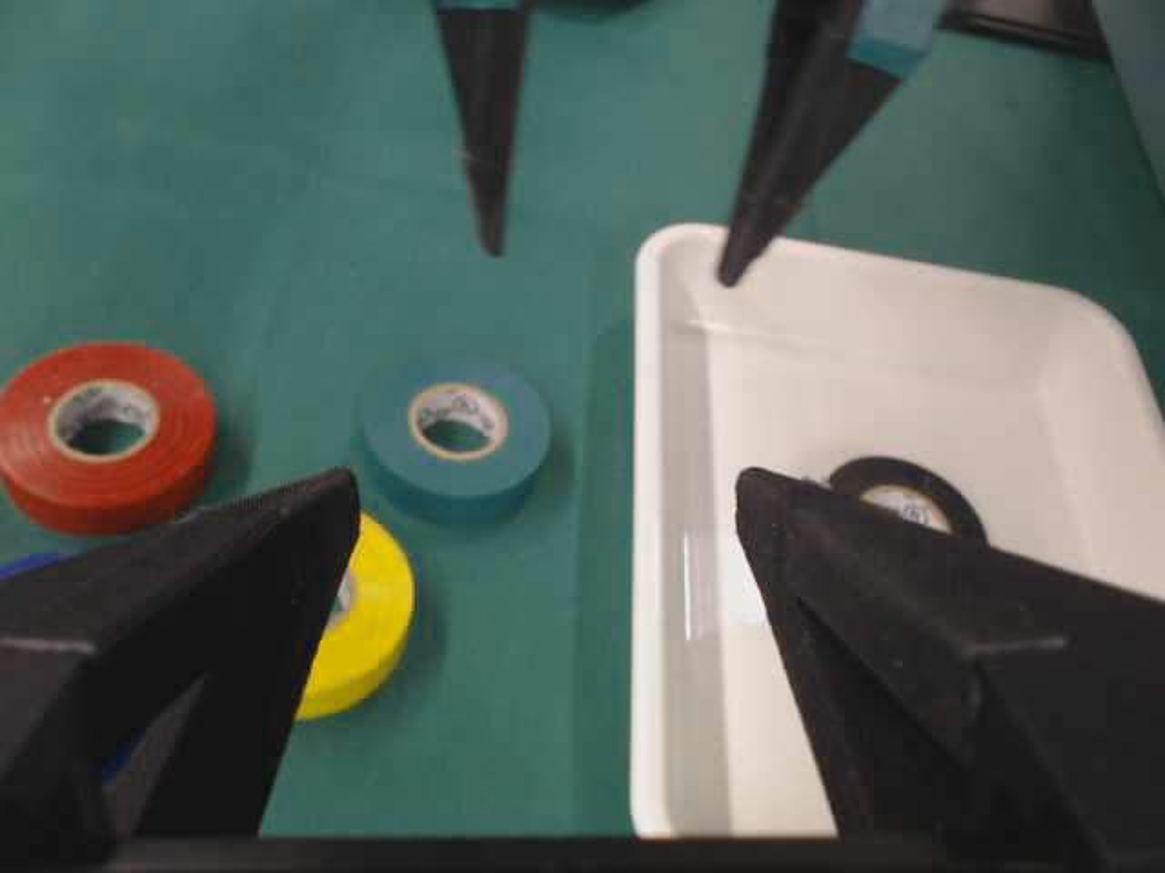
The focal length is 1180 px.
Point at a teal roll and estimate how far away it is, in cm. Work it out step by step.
Pixel: (443, 482)
Endpoints: (364, 440), (548, 440)
Size in the image = 548 − 364 = 184 px
Real size ≈ 6.7 cm
Distance from the camera = focal length × real size / size in the image = 1180 × 6.7 / 184 = 43.0 cm
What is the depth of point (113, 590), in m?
0.101
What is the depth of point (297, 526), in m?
0.130
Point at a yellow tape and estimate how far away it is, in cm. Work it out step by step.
Pixel: (361, 646)
Endpoints: (341, 709), (395, 542)
Size in the image = √((395 − 341)² + (709 − 542)²) = 176 px
Real size ≈ 5.9 cm
Distance from the camera = focal length × real size / size in the image = 1180 × 5.9 / 176 = 39.6 cm
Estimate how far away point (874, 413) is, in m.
0.507
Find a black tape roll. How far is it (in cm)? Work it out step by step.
Pixel: (900, 486)
Endpoints: (843, 464), (978, 518)
Size in the image = √((978 − 843)² + (518 − 464)²) = 145 px
Real size ≈ 5.5 cm
Distance from the camera = focal length × real size / size in the image = 1180 × 5.5 / 145 = 44.8 cm
